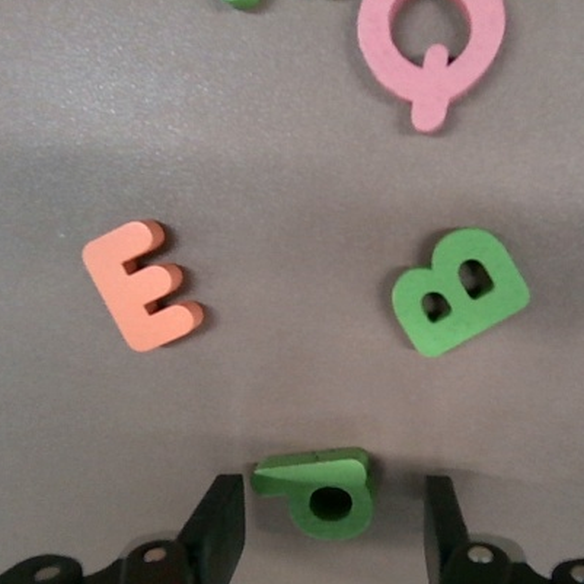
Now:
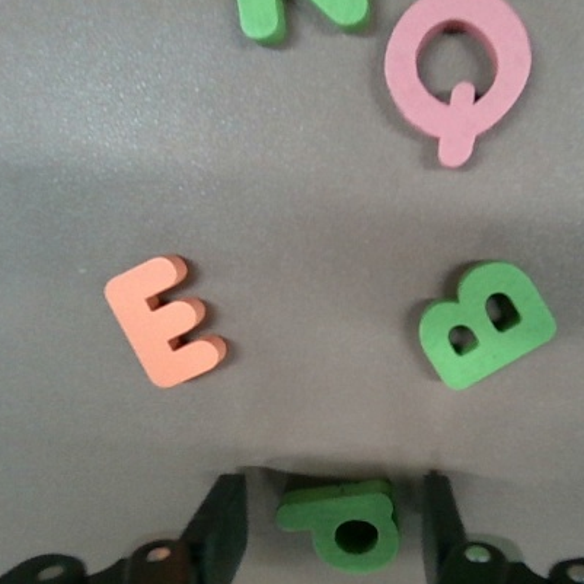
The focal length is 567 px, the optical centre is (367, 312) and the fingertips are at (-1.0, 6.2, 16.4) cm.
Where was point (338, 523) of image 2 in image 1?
[313, 489]
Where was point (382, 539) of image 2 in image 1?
[356, 506]
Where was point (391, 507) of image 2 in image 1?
[364, 474]
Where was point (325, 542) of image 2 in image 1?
[300, 508]
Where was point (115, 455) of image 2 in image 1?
[96, 419]
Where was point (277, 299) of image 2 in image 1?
[253, 265]
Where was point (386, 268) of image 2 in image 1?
[361, 235]
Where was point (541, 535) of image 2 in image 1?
[532, 523]
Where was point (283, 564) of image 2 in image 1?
[267, 541]
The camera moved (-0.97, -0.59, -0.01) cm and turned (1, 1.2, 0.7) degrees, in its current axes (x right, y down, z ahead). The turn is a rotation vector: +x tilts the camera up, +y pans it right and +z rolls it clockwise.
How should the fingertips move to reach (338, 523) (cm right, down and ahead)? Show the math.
Same point in image 1: (313, 489)
Lens distortion: small
With the camera's turn undone = (313, 489) rotated by (-1, -1.2, -0.7) degrees = (303, 501)
Parallax in x = 303 - 338 = -35 px
Pixels from centre = 303 - 367 = -64 px
Depth = (focal length × move right - pixels from centre × move ahead) / parallax = (567 × (-0.97) - (-64) × (-0.01)) / (-35) = (-549.99 - 0.64) / (-35) = -550.63 / (-35) = 15.7 cm
Right of the camera = (x - centre x) × depth / focal length = (338 - 367) × 15.7 / 567 = -0.8 cm
Down from the camera = (y - centre y) × depth / focal length = (523 - 312) × 15.7 / 567 = 5.8 cm
Offset = (right, down, depth) - fingertips = (-0.8, 5.8, 15.7) - (-1.0, 6.2, 16.4) = (0.2, -0.4, -0.7) cm
Between the fingers? yes
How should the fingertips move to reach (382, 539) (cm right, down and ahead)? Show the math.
Same point in image 1: (356, 506)
Lens distortion: small
With the camera's turn undone = (356, 506) rotated by (-1, -1.2, -0.7) degrees = (346, 517)
Parallax in x = 346 - 382 = -36 px
Pixels from centre = 346 - 367 = -21 px
Depth = (focal length × move right - pixels from centre × move ahead) / parallax = (567 × (-0.97) - (-21) × (-0.01)) / (-36) = (-549.99 - 0.21) / (-36) = -550.2 / (-36) = 15.3 cm
Right of the camera = (x - centre x) × depth / focal length = (382 - 367) × 15.3 / 567 = 0.4 cm
Down from the camera = (y - centre y) × depth / focal length = (539 - 312) × 15.3 / 567 = 6.1 cm
Offset = (right, down, depth) - fingertips = (0.4, 6.1, 15.3) - (-1.0, 6.2, 16.4) = (1.4, -0.1, -1.1) cm
Between the fingers? yes
